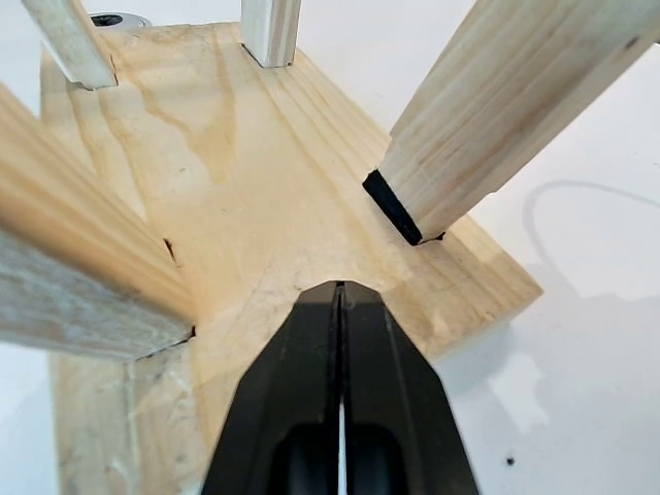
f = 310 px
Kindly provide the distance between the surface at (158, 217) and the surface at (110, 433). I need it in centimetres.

They're about 7.8 cm apart.

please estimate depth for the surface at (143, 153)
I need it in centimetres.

Its depth is about 14.5 cm.

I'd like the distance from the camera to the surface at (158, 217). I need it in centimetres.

I'd say 12.6 cm.

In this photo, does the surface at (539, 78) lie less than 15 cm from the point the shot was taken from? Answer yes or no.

yes

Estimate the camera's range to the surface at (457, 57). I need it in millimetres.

Depth: 98 mm.

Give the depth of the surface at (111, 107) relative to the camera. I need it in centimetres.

Roughly 16.0 cm.

